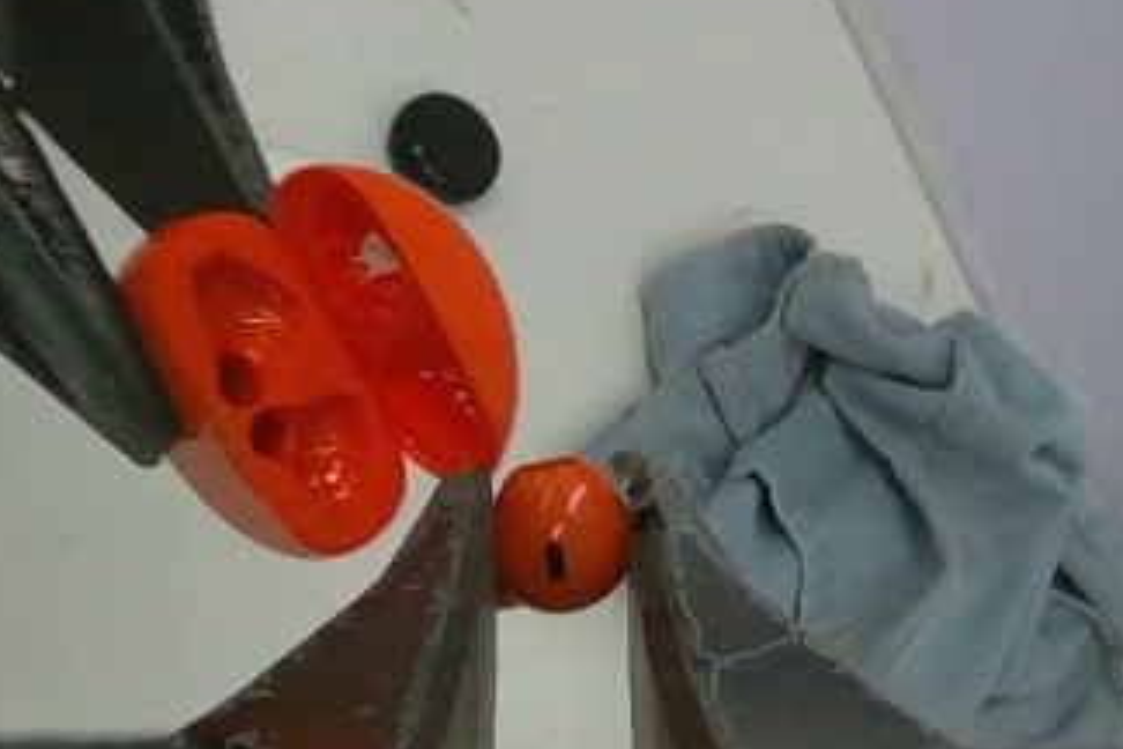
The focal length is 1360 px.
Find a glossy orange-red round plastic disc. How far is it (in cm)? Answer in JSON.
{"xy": [559, 511], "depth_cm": 14.0}
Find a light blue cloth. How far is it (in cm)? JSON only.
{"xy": [882, 462], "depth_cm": 59.1}
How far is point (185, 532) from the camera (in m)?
0.45
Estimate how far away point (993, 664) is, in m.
0.56
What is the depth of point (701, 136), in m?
0.67
